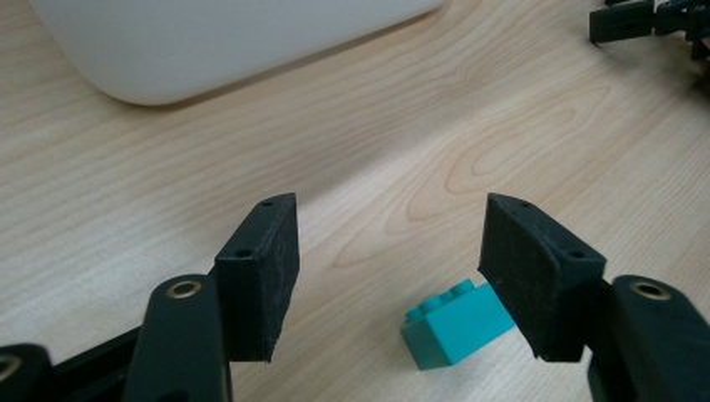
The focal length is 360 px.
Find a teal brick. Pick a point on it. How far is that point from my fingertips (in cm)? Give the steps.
Where the fingertips would meet: at (386, 225), depth: about 11.4 cm
Teal brick: at (456, 322), depth: about 13.3 cm
Forward = object depth - fingertip depth = 13.3 - 11.4 = 1.9 cm
Right of the fingertips: about 2.7 cm
Down from the fingertips: about 3.7 cm
Total distance = sqrt(forward^2 + right^2 + down^2) = sqrt(1.9^2 + 2.7^2 + 3.7^2) = 5.0 cm
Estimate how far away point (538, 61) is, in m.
0.267
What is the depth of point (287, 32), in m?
0.183
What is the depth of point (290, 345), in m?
0.146
